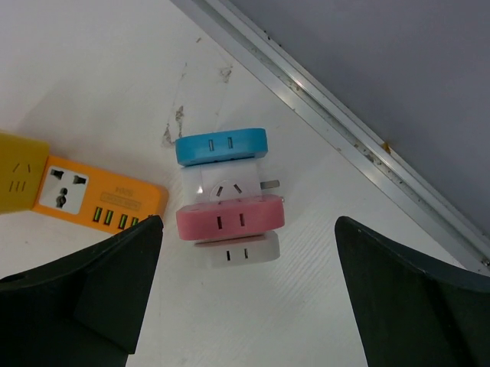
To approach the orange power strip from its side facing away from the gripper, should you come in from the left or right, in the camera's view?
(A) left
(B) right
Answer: (A)
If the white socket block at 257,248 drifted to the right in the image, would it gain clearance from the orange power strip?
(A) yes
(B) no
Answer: (A)
